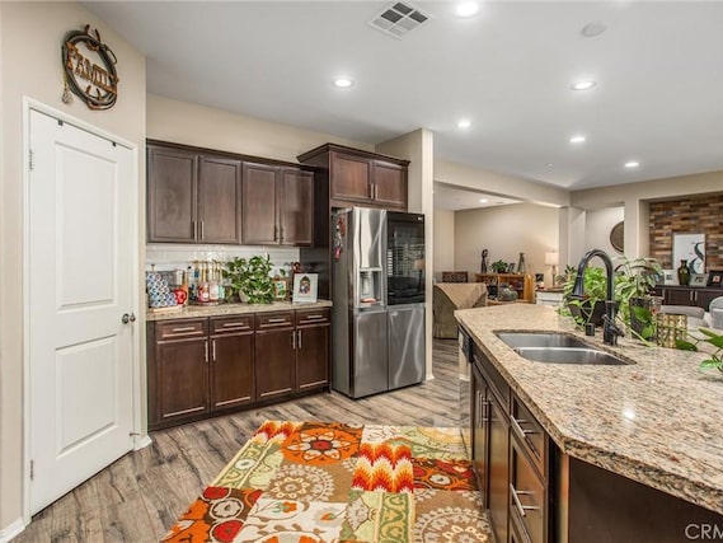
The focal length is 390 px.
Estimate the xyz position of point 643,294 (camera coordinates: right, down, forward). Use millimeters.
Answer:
(1377, 112, 1867)

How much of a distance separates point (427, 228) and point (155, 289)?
8.94 ft

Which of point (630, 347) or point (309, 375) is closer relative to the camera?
point (630, 347)

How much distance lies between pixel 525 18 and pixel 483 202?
7.52 m

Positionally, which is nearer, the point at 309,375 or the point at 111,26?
the point at 111,26

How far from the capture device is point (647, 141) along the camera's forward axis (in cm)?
464

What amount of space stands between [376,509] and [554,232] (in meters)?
8.82

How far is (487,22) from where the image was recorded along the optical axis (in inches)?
93.7

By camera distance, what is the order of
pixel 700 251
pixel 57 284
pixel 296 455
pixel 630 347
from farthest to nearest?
pixel 700 251 → pixel 296 455 → pixel 57 284 → pixel 630 347

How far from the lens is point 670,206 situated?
728 centimetres

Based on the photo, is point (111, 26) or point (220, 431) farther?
point (220, 431)

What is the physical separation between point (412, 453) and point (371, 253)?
1.87 meters

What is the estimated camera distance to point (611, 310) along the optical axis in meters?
1.75

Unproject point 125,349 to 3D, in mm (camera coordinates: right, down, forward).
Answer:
(-1564, 515, 2629)

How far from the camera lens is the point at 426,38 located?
2.57 metres

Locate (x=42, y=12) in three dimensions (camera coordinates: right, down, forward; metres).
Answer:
(-1.66, -1.35, 2.08)

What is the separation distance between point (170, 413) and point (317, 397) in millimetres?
1301

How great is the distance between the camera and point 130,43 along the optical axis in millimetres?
2678

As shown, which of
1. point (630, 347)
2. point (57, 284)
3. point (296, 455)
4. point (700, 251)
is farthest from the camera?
point (700, 251)

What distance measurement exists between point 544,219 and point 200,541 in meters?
9.56

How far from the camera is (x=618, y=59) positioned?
2759mm

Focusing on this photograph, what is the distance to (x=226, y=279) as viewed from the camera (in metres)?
3.86

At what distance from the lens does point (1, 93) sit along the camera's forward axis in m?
1.88
